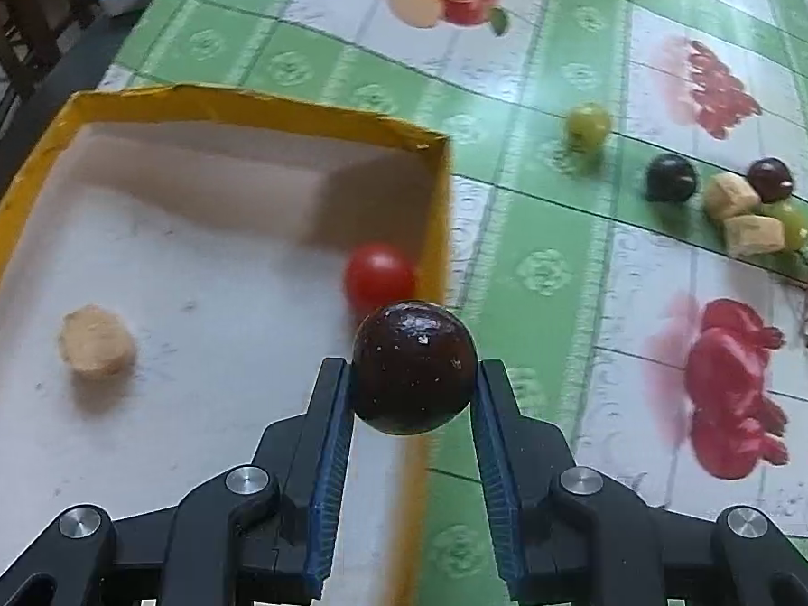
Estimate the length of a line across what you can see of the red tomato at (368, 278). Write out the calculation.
Physical span ≈ 2.7 cm
Edges: (344, 288), (410, 262)
Span in the image = sqrt((410 - 344)^2 + (288 - 262)^2) = 71 px
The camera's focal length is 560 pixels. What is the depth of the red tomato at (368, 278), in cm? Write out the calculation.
Depth = focal length * physical span / span in the image = 560 * 2.7 / 71 = 21.3 cm
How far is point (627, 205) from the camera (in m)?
0.268
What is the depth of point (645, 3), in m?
0.354
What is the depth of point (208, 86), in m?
0.223
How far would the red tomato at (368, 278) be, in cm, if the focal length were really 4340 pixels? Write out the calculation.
Depth = focal length * physical span / span in the image = 4340 * 2.7 / 71 = 165.0 cm
